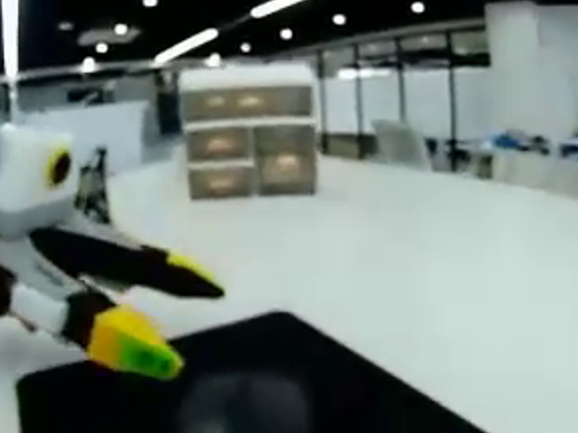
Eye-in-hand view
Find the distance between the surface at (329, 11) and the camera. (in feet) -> 19.7
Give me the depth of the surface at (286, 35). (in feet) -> 20.6
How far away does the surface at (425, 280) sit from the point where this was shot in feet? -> 1.3
